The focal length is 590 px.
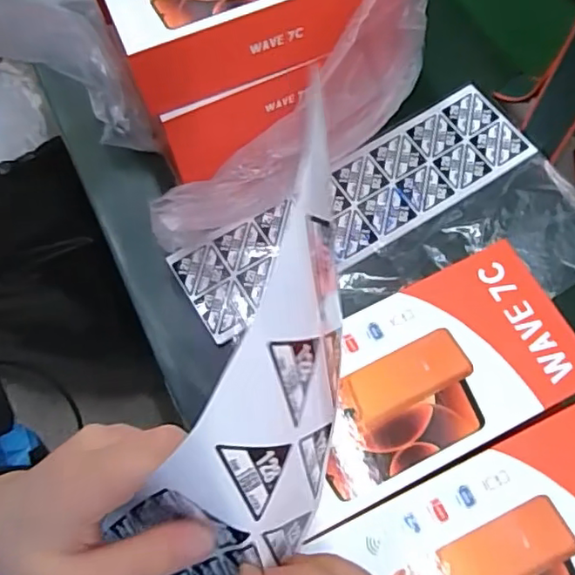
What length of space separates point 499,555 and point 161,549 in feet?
0.532

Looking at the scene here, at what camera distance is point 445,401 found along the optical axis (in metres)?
0.307

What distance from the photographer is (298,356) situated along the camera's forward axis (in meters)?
0.186

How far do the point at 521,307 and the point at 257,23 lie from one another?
0.737 ft

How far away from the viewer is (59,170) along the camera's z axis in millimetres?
591

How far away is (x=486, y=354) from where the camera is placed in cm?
31.5

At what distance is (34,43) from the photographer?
443 mm

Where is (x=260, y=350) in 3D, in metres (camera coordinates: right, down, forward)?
(-0.008, 0.018, 0.170)

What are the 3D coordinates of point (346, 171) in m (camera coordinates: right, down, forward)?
(0.049, -0.098, 0.490)

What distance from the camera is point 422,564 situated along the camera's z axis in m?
0.280

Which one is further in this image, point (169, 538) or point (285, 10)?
point (285, 10)

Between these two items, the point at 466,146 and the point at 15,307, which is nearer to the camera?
the point at 466,146

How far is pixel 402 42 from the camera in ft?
1.267

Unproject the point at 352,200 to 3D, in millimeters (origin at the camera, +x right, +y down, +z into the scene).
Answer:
(53, -71, 479)

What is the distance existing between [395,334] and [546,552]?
0.125 meters

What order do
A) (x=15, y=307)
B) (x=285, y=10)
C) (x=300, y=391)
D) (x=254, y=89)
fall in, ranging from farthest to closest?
(x=15, y=307) > (x=254, y=89) > (x=285, y=10) > (x=300, y=391)

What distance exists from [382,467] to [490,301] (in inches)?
4.32

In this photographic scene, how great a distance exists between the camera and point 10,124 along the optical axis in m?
0.734

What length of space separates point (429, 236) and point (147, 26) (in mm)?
257

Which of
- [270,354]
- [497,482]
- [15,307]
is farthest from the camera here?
[15,307]

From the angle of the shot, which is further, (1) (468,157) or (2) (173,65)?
(1) (468,157)

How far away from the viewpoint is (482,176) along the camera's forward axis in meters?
0.482

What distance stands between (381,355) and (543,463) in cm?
9.5
